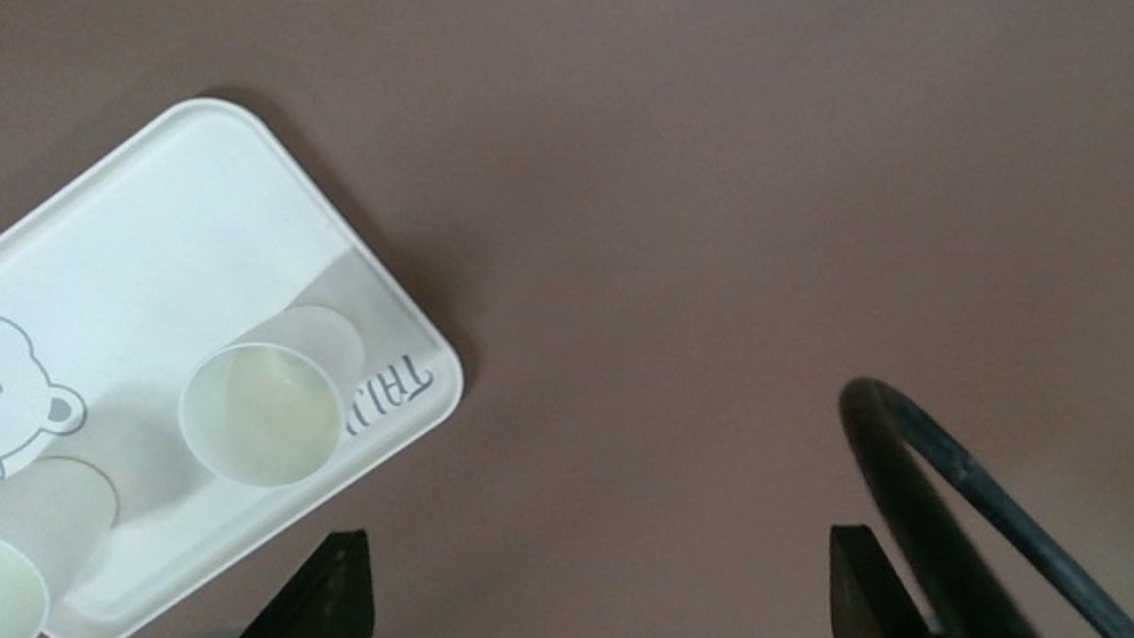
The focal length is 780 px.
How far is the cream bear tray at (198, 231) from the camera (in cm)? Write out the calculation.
Physical span ≈ 22.6 cm
Edge pixels: (51, 201), (278, 532)
Apparent span = √((278 − 51)² + (532 − 201)²) = 401 px
Depth = focal length × physical span / apparent span = 780 × 22.6 / 401 = 44.0 cm
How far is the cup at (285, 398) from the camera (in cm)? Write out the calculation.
Physical span ≈ 9.9 cm
Edge pixels: (196, 458), (362, 347)
Apparent span = √((362 − 196)² + (458 − 347)²) = 200 px
Depth = focal length × physical span / apparent span = 780 × 9.9 / 200 = 38.6 cm
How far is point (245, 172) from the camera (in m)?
0.413
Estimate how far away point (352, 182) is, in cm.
42.4
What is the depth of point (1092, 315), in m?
0.493
